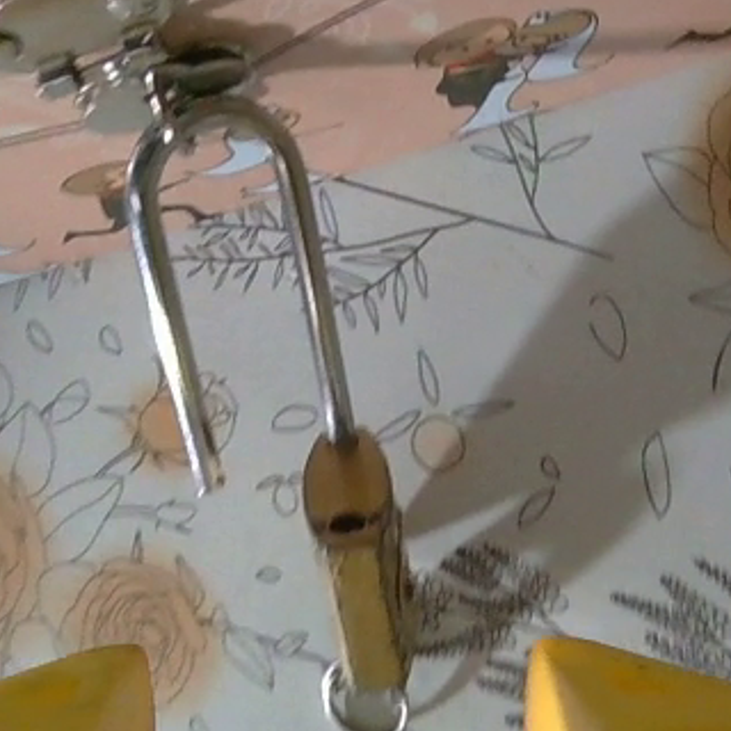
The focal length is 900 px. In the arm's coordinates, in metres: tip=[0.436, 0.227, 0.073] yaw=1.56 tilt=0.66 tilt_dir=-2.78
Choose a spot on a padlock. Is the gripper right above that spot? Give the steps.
Padlock: at (355, 531)
Going straight down, the gripper lands at: (394, 644)
Gap right in the image ≈ -0.003 m
Gap up in the image ≈ 0.015 m
Image right, in the arm's axes = (cos(yaw), sin(yaw)) = (cos(1.56), sin(1.56)) = (0.011, 1.000)
Image up, in the arm's axes = (-sin(yaw), cos(yaw)) = (-1.000, 0.011)
Move = gap right × image right + gap up × image up = -0.003 × (0.011, 1.000) + 0.015 × (-1.000, 0.011) = (-0.015, -0.003) m
Goal = tip + move = (0.436, 0.227) + (-0.015, -0.003) = (0.421, 0.224) m
Distance to move = √((-0.015)² + (-0.003)²) = 0.015 m
Lined up (within 0.02 m)? 0.015 < 0.02, so yes
